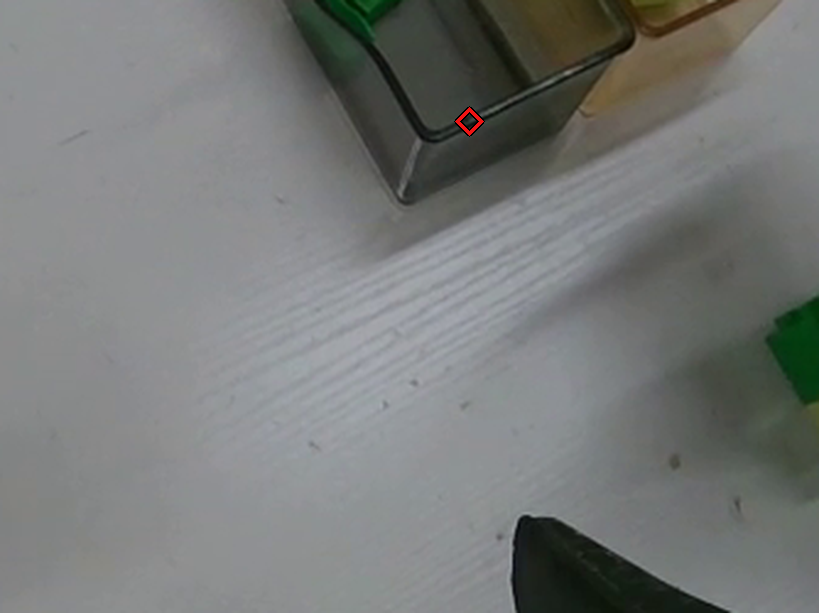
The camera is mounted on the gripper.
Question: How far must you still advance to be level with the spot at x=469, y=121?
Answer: 0.181 m

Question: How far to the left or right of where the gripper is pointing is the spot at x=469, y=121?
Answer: right: 0.066 m

